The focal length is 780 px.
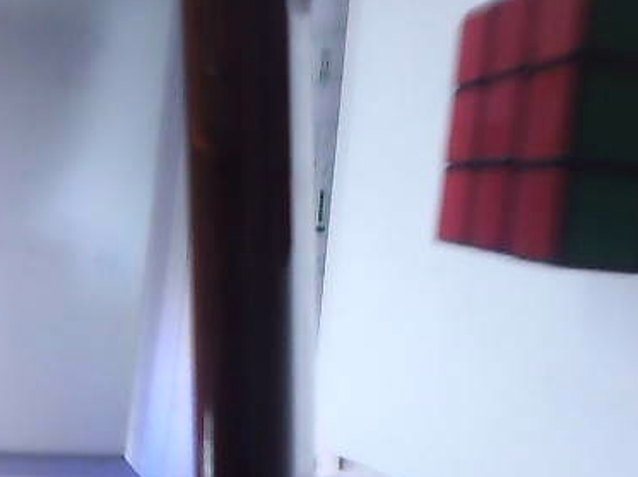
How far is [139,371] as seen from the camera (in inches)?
27.42

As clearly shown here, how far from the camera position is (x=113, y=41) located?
0.698 meters

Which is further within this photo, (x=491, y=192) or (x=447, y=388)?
(x=447, y=388)

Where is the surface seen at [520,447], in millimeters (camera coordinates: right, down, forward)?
(68, 71, 260)

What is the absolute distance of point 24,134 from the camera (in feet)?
2.233

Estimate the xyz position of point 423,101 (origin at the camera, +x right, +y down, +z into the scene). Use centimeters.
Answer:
(5.1, -6.7, 37.9)

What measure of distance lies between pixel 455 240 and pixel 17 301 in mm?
581

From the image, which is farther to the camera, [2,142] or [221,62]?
[2,142]

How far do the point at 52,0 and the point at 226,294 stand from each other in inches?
26.33

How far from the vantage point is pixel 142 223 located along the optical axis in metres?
0.707

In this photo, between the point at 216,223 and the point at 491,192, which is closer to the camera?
the point at 216,223

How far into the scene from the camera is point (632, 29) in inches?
5.56

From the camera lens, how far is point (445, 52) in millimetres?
358

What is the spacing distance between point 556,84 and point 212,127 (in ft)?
0.264

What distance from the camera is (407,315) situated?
373 mm

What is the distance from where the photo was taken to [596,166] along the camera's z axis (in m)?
0.140

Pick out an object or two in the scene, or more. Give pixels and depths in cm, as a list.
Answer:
- phone [238,236]: 9.0 cm

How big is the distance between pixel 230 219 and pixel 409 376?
0.287 metres
